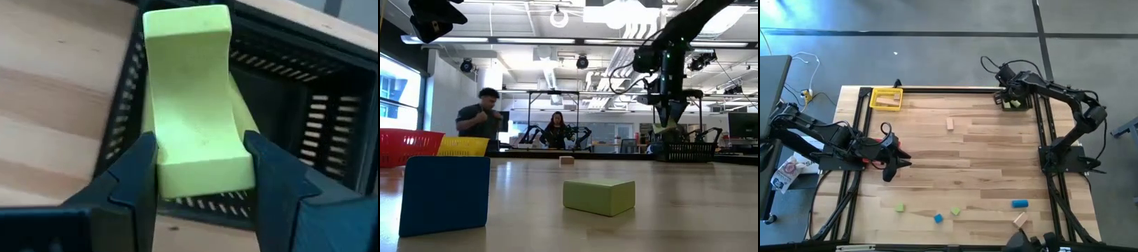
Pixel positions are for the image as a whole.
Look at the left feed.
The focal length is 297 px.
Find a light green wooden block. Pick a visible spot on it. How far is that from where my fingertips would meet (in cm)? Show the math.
Where the fingertips would meet: pixel (199, 145), depth ≈ 10.9 cm
Light green wooden block: pixel (192, 103), depth ≈ 10.7 cm
Ahead = object depth − fingertip depth = 10.7 − 10.9 = -0.2 cm
Right of the fingertips ≈ -0.3 cm
Down from the fingertips ≈ -1.5 cm
Total distance = √(ahead² + right² + down²) = √((-0.2)² + (-0.3)² + (-1.5)²) = 1.5 cm
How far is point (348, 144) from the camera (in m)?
0.20
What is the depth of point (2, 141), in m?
0.19
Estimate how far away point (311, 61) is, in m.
0.19
